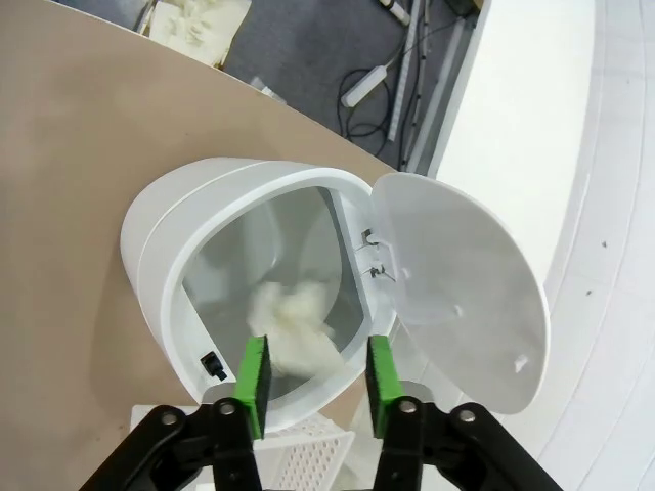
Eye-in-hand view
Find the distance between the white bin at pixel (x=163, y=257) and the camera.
That's 14 centimeters.
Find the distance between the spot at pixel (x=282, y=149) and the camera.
That's 30 centimeters.
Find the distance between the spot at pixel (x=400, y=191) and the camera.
That's 15 centimeters.
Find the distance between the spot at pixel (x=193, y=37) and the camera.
That's 85 centimeters.
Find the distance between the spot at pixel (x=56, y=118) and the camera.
That's 18 centimeters.
